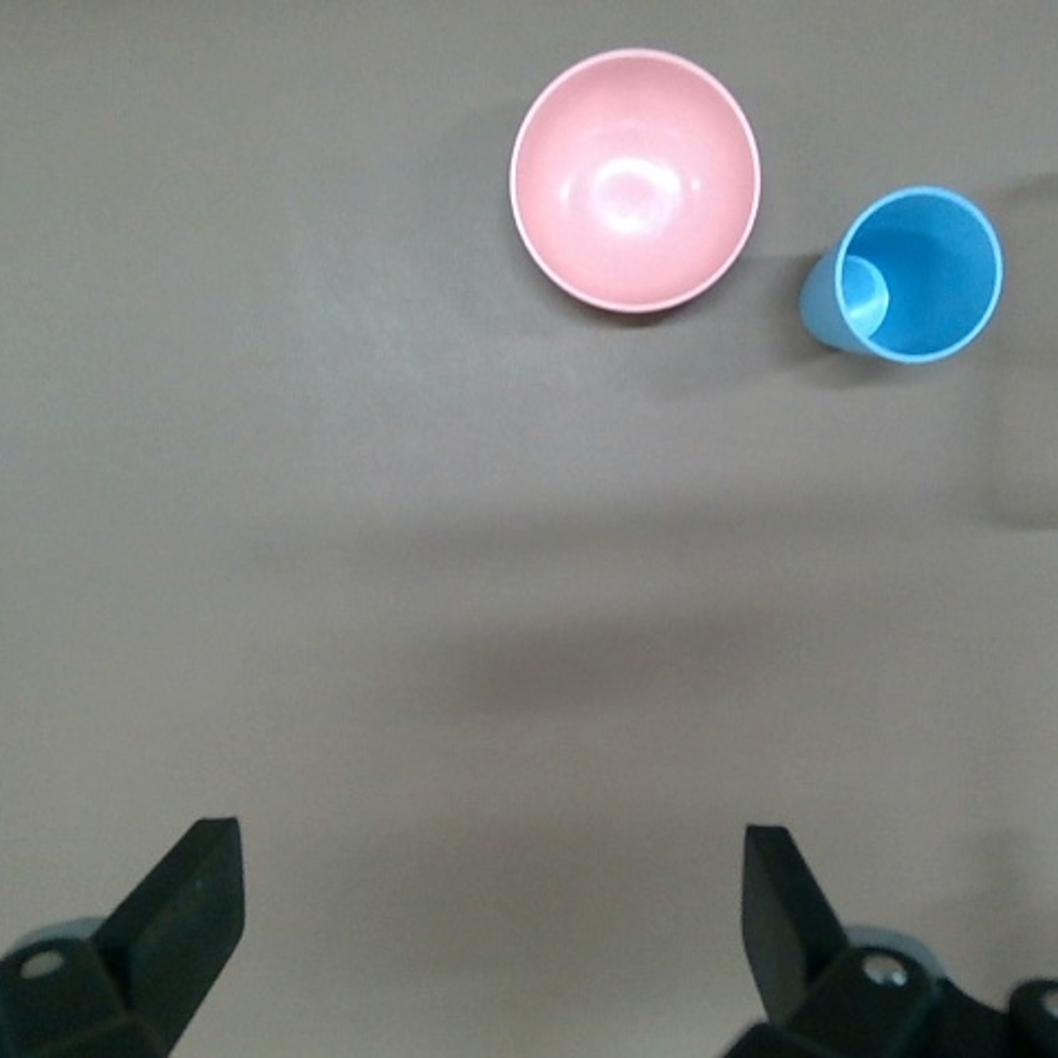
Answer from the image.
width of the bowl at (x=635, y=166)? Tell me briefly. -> About 0.135 m across.
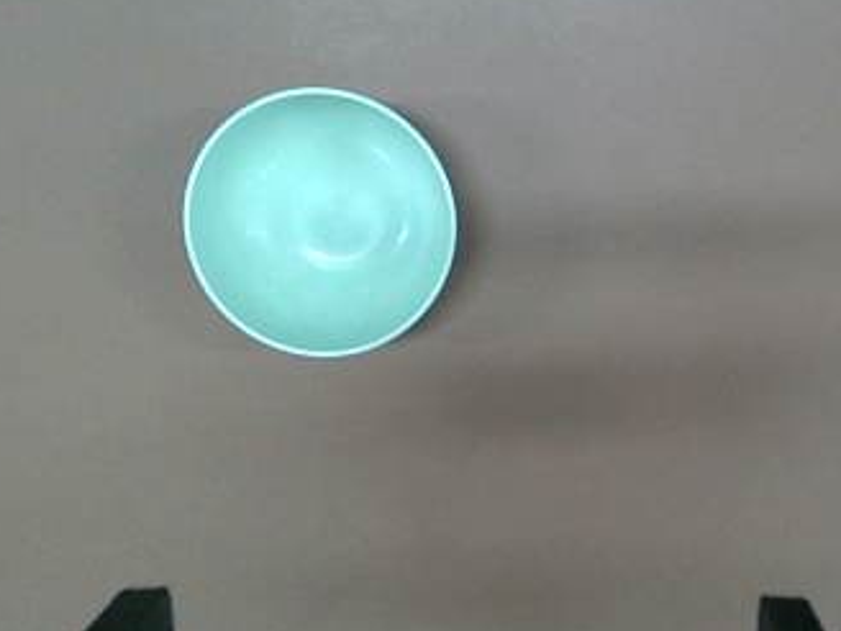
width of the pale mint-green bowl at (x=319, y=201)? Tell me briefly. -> About 0.135 m across.
